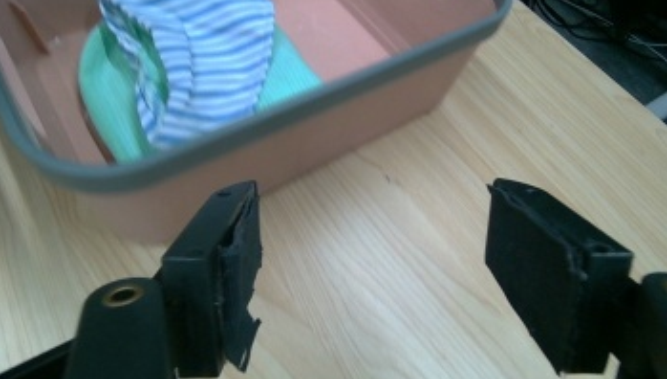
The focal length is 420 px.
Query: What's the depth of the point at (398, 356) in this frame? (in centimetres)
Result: 22.0 cm
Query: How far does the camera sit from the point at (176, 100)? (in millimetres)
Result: 237 mm
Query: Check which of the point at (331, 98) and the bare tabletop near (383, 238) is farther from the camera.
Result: the bare tabletop near (383, 238)
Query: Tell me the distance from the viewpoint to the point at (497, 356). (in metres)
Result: 0.228 m
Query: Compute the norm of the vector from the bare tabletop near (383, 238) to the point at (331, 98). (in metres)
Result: 0.099 m
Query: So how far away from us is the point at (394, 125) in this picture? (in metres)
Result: 0.284 m
